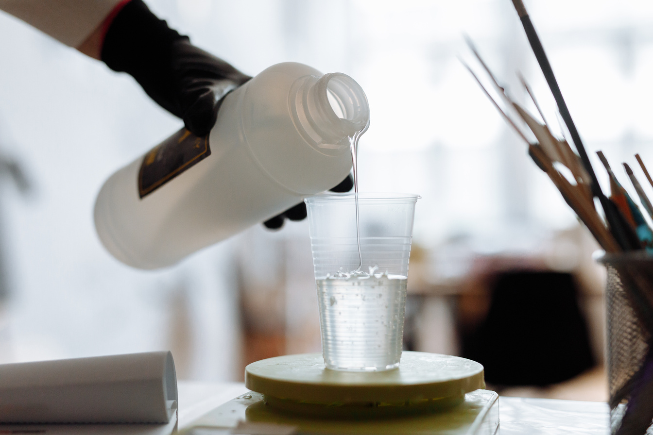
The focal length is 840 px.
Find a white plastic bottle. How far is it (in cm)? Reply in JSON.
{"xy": [233, 166], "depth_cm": 61.3}
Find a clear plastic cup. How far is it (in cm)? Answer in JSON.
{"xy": [365, 290], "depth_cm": 52.8}
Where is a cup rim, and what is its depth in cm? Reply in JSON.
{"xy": [361, 197], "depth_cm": 53.7}
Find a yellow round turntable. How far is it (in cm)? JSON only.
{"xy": [364, 387], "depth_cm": 47.0}
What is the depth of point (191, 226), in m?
0.664
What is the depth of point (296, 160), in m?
0.582
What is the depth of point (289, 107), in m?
0.570
